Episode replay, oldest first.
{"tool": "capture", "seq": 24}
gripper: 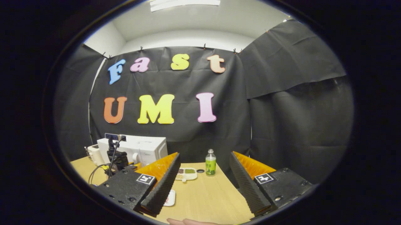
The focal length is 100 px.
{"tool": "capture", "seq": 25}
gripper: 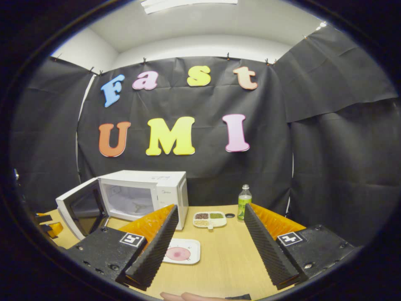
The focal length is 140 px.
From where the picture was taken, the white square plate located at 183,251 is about 0.345 m away.
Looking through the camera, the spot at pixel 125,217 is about 0.509 m away.
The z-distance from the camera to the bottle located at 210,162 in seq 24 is 0.551 m.
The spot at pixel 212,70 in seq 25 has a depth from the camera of 0.990 m.
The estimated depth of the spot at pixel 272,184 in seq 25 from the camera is 0.910 m.
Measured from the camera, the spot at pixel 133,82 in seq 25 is 0.903 m away.
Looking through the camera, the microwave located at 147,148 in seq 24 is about 0.444 m away.
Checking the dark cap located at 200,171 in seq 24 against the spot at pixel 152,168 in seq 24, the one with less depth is the spot at pixel 152,168 in seq 24.
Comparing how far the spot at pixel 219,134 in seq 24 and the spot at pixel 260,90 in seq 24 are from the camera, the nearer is the spot at pixel 260,90 in seq 24.
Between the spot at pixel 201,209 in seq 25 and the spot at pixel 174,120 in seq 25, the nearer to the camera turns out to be the spot at pixel 201,209 in seq 25.
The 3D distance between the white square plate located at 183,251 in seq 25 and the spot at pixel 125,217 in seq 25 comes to 0.354 m.
